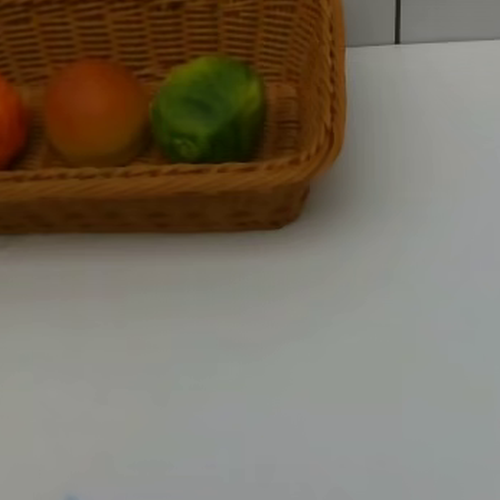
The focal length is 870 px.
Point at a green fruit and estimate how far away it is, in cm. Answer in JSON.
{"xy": [209, 105], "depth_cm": 49.1}
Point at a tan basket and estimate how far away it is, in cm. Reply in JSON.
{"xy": [26, 36], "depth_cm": 58.2}
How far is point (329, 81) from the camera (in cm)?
49.6
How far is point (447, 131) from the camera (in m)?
0.565
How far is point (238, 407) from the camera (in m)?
0.440
